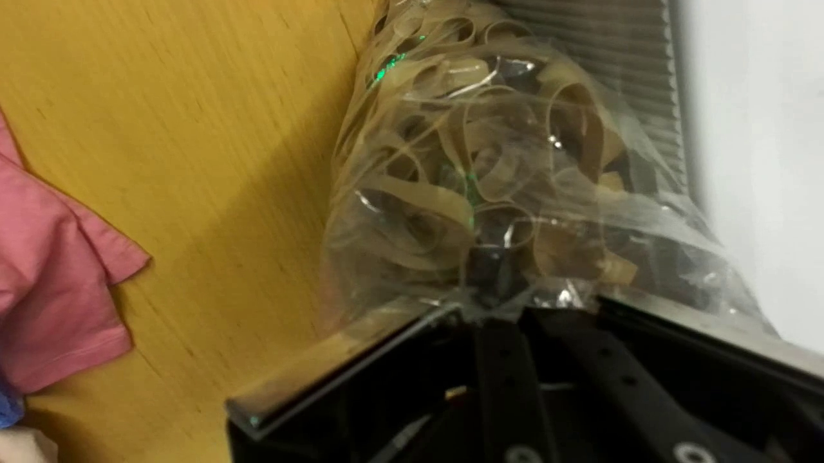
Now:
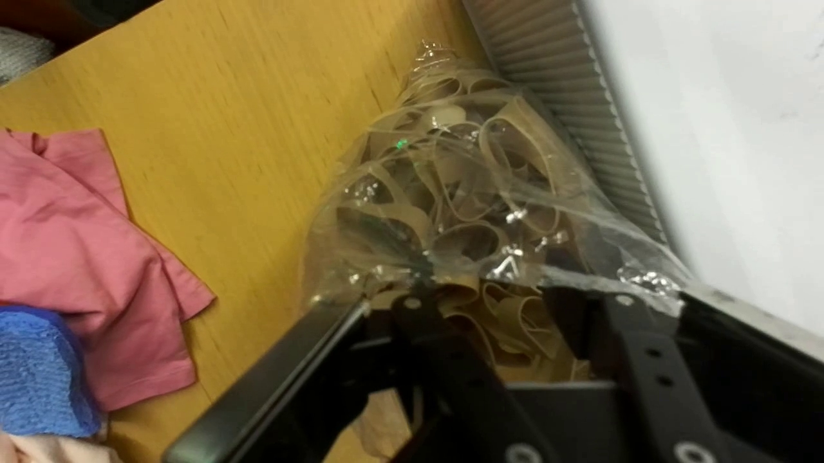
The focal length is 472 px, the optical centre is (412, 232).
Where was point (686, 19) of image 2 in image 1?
out of view
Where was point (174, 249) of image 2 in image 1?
[92, 204]
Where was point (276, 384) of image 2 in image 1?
on the gripper
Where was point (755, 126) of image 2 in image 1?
[798, 107]
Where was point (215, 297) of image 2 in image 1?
[150, 257]
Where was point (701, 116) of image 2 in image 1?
[757, 97]
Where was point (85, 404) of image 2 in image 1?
[1, 396]
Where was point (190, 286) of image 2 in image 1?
[118, 246]
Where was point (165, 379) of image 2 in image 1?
[95, 351]
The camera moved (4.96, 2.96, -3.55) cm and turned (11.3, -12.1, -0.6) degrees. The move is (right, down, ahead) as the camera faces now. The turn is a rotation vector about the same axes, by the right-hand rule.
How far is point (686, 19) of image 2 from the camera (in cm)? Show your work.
Same point in image 1: out of view, so can't triangulate
Estimated depth ≈ 17.8 cm
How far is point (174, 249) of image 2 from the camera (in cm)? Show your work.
Same point in image 1: (92, 204)
Lens distortion: small
With the camera's turn undone = (92, 204) rotated by (-11.3, 12.1, 0.6) degrees = (219, 293)
Shift in x = 219 − 174 = 45 px
Pixels from centre = 219 − 412 = -193 px
Depth = (focal length × move right − pixels from centre × move ahead) ÷ shift = (472 × 4.96 − (-193) × (-3.55)) ÷ 45 = (2341.12 − 685.15) ÷ 45 = 1655.97 ÷ 45 = 36.8 cm
